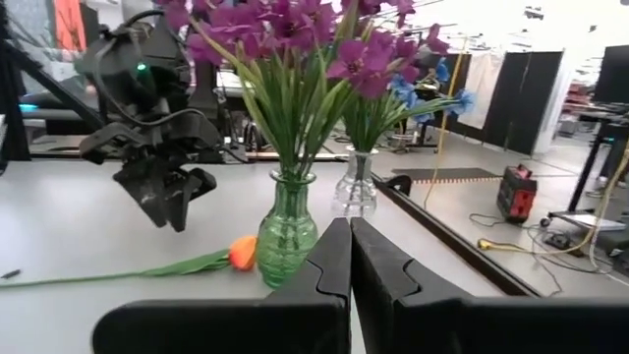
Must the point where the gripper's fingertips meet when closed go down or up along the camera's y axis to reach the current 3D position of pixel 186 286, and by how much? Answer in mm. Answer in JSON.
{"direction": "down", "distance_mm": 102}

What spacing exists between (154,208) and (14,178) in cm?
39.8

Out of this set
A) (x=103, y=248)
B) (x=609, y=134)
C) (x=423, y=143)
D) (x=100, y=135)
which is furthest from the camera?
(x=423, y=143)

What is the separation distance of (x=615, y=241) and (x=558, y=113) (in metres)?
3.302

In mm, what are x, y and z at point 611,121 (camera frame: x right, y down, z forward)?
(2360, -450, 2557)

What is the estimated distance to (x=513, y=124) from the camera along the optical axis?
17.336 feet

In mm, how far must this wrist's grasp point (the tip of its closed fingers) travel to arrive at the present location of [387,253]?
32

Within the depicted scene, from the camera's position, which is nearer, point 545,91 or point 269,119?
point 269,119

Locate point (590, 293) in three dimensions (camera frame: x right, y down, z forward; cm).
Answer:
(176.9, 76.4, 207.0)

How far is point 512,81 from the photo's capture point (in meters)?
5.193

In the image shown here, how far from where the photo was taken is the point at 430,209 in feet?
10.260

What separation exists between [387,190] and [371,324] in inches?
25.10

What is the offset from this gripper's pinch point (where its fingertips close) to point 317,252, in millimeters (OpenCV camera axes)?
(-11, 0, -31)

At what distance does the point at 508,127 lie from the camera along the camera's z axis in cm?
534.6

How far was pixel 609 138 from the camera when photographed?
106.76 inches

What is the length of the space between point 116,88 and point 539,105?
19.725 feet

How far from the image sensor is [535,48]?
4877mm

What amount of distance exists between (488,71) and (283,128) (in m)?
5.951

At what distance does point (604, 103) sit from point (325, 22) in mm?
3351

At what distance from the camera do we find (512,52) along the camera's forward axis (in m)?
5.061

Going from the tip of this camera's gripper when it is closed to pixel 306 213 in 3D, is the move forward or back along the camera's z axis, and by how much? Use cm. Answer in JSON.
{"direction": "forward", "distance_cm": 24.4}

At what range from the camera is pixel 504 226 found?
9.598ft

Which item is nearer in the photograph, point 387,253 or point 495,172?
point 387,253

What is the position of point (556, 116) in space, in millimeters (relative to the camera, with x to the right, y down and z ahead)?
(3788, -969, 5061)

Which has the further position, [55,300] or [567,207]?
[567,207]

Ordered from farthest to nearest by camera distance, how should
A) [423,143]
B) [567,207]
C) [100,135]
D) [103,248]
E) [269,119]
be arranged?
[423,143] > [567,207] > [103,248] > [100,135] > [269,119]

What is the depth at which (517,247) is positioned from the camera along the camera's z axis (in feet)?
8.398
